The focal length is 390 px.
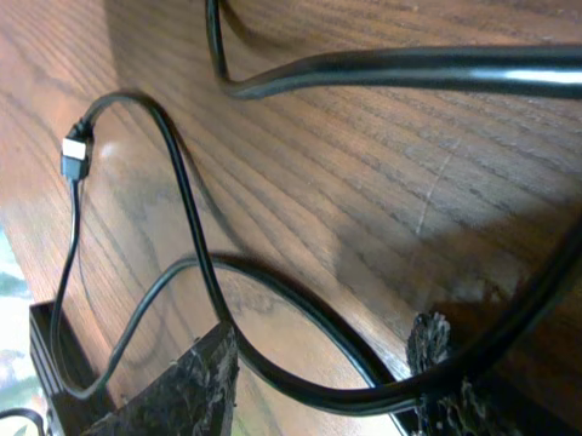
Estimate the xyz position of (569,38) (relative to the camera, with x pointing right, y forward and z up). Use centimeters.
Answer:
(5.0, 6.6, 3.2)

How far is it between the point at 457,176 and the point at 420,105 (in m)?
0.019

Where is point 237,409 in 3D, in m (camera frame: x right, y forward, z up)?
(-0.022, 0.161, -0.078)

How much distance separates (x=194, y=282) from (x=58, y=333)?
0.783 feet

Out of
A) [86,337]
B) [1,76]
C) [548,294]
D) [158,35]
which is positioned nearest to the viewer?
[548,294]

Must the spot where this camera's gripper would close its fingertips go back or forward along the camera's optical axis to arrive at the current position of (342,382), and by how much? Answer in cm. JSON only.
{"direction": "forward", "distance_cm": 2.1}

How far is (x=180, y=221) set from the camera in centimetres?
17.9

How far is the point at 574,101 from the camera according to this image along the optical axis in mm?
66

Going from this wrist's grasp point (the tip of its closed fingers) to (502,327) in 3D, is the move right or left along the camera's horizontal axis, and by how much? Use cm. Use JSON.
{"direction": "right", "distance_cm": 3.7}

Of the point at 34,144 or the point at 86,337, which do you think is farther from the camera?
the point at 34,144

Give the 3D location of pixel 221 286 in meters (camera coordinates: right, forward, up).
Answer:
(-0.027, 0.160, -0.027)

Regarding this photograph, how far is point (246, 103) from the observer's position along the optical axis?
136mm

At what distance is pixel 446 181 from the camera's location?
0.086 m

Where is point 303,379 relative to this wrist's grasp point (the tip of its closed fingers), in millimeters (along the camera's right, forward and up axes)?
(-2, 32, -18)

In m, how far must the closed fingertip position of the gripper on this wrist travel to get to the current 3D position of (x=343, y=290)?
0.023

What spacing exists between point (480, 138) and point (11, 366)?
37.33 inches

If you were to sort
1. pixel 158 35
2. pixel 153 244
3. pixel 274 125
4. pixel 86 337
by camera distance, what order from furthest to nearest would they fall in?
pixel 86 337 → pixel 153 244 → pixel 158 35 → pixel 274 125

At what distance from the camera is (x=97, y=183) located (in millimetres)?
255

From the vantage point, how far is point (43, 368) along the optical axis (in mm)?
346

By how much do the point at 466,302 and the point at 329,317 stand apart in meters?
0.043

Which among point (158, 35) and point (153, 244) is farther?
point (153, 244)

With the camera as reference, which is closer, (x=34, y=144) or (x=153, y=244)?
(x=153, y=244)

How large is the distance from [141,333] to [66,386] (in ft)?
0.412

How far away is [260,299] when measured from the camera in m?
0.141

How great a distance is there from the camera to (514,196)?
7.5 cm

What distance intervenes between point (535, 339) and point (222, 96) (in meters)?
0.123

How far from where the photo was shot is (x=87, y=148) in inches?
9.88
